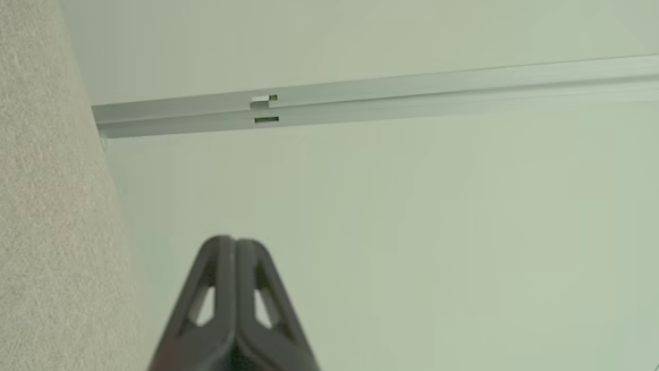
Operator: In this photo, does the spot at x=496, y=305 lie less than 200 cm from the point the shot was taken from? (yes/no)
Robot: yes
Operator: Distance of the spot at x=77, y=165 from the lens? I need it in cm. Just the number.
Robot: 32.3
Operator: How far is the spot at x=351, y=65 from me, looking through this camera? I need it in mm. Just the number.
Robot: 719
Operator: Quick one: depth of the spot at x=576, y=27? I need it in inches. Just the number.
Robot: 28.4
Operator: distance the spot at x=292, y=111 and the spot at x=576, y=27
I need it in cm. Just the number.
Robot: 34.7
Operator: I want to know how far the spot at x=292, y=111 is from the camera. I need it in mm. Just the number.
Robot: 760
